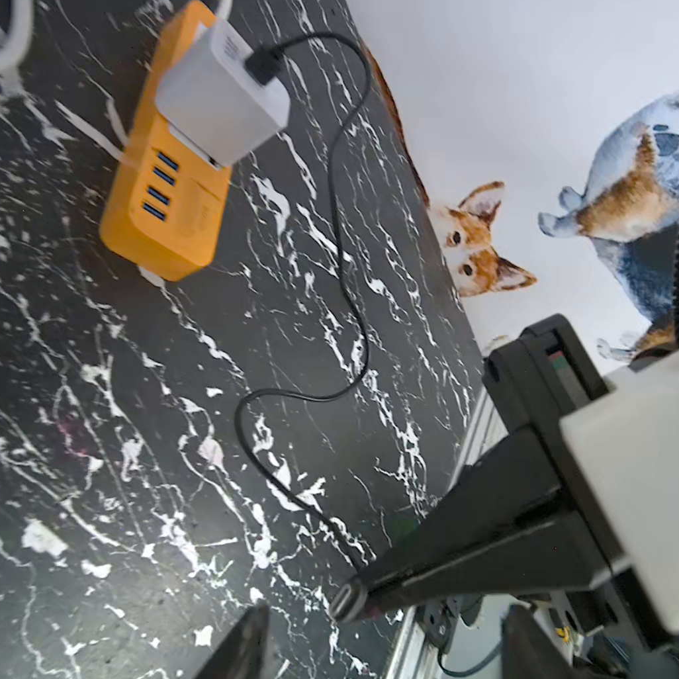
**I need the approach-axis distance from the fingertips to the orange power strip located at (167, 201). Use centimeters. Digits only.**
19.7

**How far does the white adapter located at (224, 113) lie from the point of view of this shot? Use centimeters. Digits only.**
24.2

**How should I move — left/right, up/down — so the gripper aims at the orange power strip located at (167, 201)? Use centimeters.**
left 12.2, up 5.9

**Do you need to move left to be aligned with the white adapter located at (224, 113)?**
yes

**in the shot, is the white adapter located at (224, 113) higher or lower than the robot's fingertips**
higher

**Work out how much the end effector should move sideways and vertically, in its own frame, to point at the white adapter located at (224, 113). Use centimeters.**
left 9.0, up 9.9

